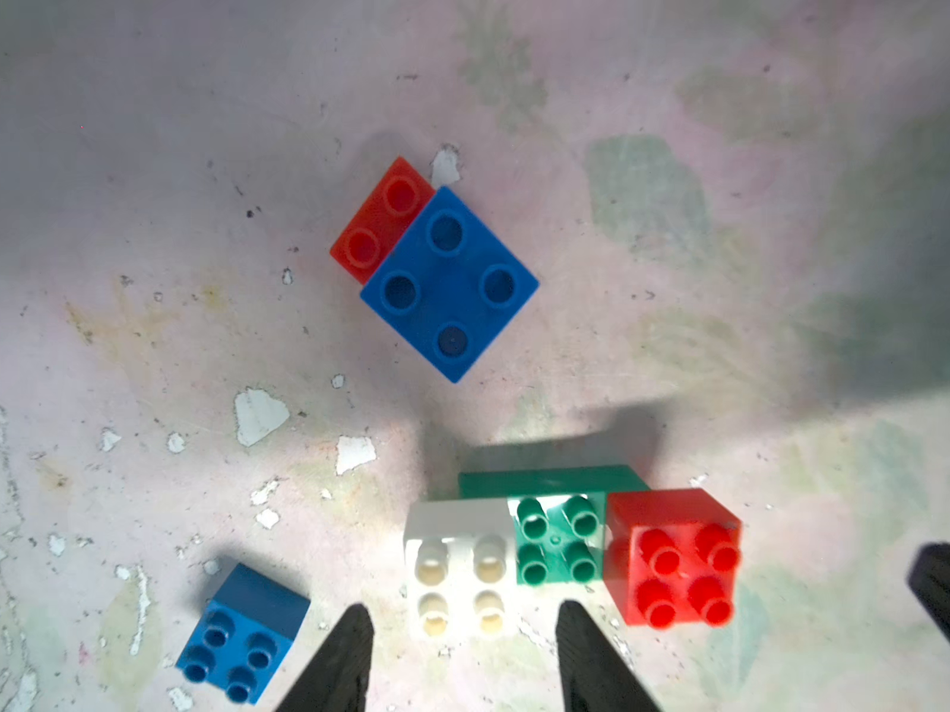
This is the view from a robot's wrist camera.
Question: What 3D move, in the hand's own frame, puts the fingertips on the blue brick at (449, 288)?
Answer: left: 0.3 centimetres; up: 6.4 centimetres; forward: 3.1 centimetres

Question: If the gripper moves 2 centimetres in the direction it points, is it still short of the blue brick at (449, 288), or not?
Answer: yep

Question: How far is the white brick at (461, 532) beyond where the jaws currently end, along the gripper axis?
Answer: about 1.9 centimetres

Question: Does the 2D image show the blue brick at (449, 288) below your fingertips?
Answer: nope

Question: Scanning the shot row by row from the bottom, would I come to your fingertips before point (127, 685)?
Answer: nope

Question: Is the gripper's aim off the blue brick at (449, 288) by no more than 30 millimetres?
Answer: nope

